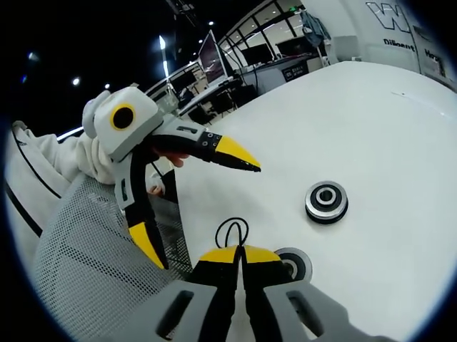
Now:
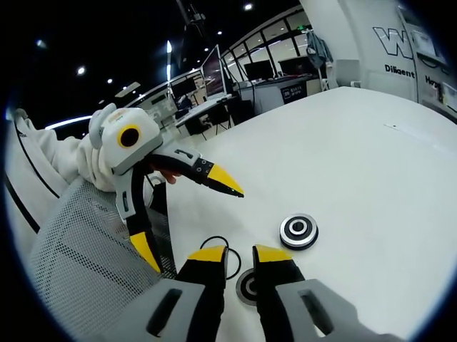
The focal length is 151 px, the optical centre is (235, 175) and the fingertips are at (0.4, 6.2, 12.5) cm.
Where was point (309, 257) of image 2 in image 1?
[341, 230]
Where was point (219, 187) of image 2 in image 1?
[231, 161]
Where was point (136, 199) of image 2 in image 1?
[135, 186]
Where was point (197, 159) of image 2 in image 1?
[202, 133]
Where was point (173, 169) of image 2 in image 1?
[178, 150]
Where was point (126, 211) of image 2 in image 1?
[125, 200]
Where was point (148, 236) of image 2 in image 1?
[149, 226]
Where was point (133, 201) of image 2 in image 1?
[132, 188]
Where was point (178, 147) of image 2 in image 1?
[180, 123]
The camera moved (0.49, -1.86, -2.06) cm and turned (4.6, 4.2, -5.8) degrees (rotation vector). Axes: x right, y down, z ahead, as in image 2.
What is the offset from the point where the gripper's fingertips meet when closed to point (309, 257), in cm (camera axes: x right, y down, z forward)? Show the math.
Same point in image 1: (341, 230)
Lens distortion: too large to triangulate
Depth by eye ≈ 13.0 cm
Right of the camera ≈ 8.0 cm
Down from the camera ≈ 8.8 cm
Offset = (right, down, depth) − fingertips = (8.0, 8.8, 13.0) − (0.4, 6.2, 12.5) = (7.6, 2.6, 0.5) cm
Between the fingers? no
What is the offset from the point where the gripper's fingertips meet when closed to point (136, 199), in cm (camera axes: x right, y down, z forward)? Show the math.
Same point in image 1: (135, 186)
Lens distortion: too large to triangulate
Depth by eye ≈ 15.1 cm
Right of the camera ≈ -11.8 cm
Down from the camera ≈ 2.9 cm
Offset = (right, down, depth) − fingertips = (-11.8, 2.9, 15.1) − (0.4, 6.2, 12.5) = (-12.2, -3.3, 2.6) cm
Between the fingers? no
